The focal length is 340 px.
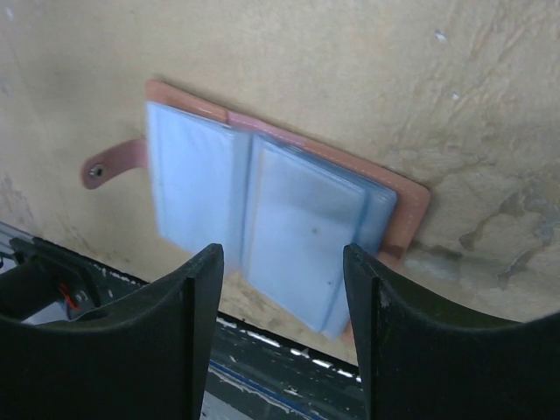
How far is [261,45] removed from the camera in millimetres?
147

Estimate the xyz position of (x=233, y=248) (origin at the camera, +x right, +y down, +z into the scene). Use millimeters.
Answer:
(-31, 20, 202)

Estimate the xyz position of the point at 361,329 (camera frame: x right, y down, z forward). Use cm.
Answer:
(2.6, 3.9, 11.6)

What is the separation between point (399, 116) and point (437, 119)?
0.044ft

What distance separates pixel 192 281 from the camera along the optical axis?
10.1 centimetres

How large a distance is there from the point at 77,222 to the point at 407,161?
1.104 ft

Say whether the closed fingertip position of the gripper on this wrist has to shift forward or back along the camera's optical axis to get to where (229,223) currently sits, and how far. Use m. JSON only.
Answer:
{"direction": "forward", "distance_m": 0.043}

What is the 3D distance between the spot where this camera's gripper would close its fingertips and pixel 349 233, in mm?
30

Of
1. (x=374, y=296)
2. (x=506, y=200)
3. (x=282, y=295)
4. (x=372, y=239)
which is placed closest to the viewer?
(x=374, y=296)

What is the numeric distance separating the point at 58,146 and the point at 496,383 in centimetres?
34.5

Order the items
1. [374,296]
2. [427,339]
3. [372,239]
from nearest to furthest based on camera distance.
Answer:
[427,339] < [374,296] < [372,239]

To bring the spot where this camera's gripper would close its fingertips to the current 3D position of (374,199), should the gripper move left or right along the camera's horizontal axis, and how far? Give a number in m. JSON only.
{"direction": "right", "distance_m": 0.037}

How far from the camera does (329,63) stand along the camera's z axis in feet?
0.44

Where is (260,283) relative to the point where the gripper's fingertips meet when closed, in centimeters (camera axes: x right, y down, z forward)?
(-1.4, 2.4, 5.2)

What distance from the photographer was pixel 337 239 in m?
0.15

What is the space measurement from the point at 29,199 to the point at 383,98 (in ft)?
1.41

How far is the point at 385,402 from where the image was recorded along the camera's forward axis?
89 mm

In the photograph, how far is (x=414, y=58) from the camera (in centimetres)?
11.7

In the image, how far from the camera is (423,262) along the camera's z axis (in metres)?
0.15

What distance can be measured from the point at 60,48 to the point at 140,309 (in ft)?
0.76

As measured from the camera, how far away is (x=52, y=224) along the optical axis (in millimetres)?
390

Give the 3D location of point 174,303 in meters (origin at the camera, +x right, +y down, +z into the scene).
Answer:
(-0.028, 0.022, 0.085)

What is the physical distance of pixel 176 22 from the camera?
0.17 meters

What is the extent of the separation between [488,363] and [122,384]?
61 mm

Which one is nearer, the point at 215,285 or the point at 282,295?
the point at 215,285

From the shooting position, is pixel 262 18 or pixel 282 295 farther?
pixel 282 295

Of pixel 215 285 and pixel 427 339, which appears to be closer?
pixel 427 339
